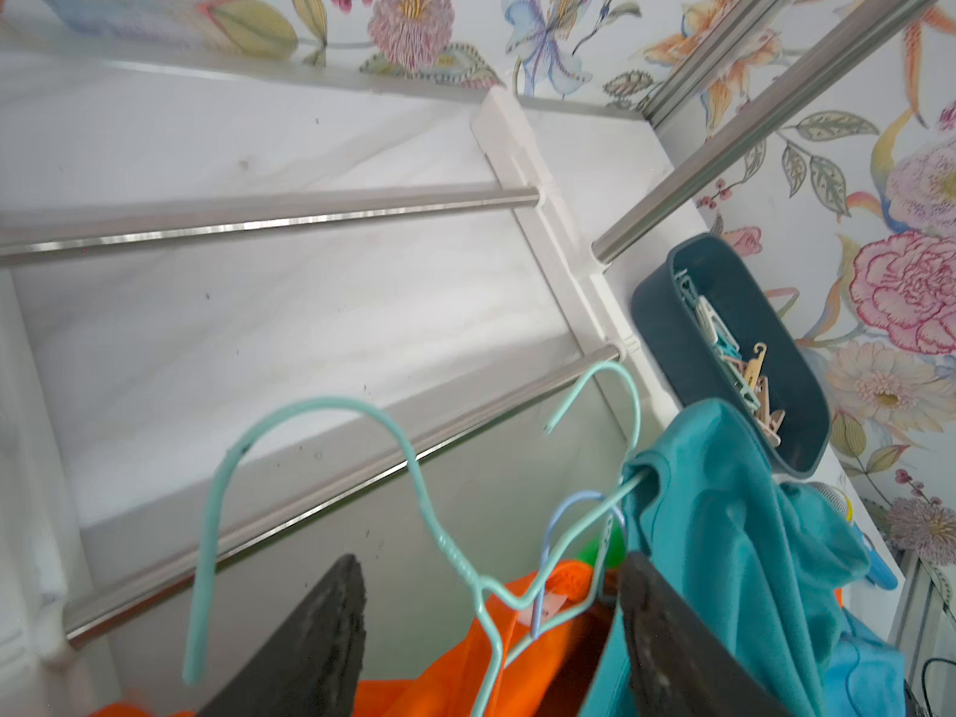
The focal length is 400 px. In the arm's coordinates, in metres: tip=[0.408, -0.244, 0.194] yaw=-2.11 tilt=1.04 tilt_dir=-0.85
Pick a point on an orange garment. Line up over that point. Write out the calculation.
Orange garment: pixel (541, 688)
Going straight down, the gripper lands at: (355, 580)
Error right in the image ≈ 0.055 m
Error up in the image ≈ -0.035 m
Image right, in the arm's axes = (cos(yaw), sin(yaw)) = (cos(-2.11), sin(-2.11)) = (-0.513, -0.858)
Image up, in the arm's axes = (-sin(yaw), cos(yaw)) = (0.858, -0.513)
Move = error right * image right + error up * image up = 0.055 * (-0.513, -0.858) + (-0.035) * (0.858, -0.513) = (-0.058, -0.029) m
Target = tip + move = (0.408, -0.244) + (-0.058, -0.029) = (0.350, -0.273) m
Distance to move = sqrt((-0.058)^2 + (-0.029)^2) = 0.065 m
Lined up before moving (within 0.02 m)? 0.065 >= 0.02, so no
